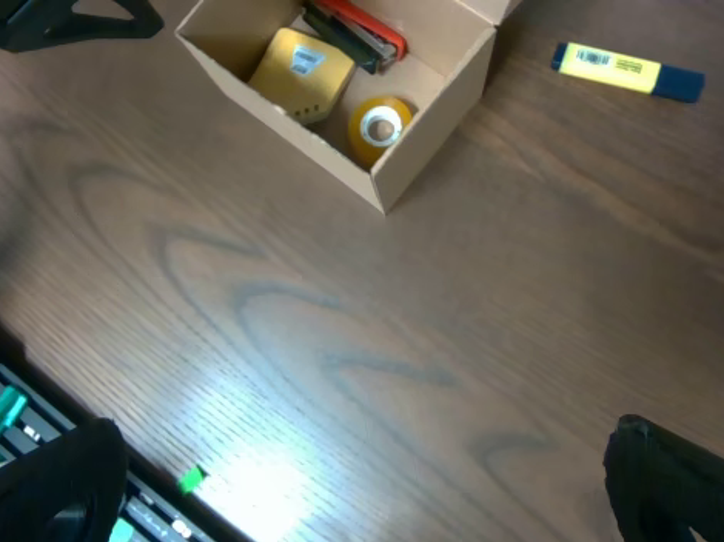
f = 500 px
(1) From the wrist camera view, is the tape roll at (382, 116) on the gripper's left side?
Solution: no
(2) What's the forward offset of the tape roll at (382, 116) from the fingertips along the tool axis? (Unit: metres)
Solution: 0.369 m
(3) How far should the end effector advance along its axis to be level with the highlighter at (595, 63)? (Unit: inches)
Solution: 14.7 in
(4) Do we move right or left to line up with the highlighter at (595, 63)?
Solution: right
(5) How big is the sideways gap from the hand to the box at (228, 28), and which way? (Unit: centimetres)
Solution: 10.9 cm to the left
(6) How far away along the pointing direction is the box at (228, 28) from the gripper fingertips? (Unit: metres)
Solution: 0.378 m
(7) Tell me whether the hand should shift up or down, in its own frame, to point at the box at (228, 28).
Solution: up
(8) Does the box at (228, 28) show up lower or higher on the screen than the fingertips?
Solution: higher
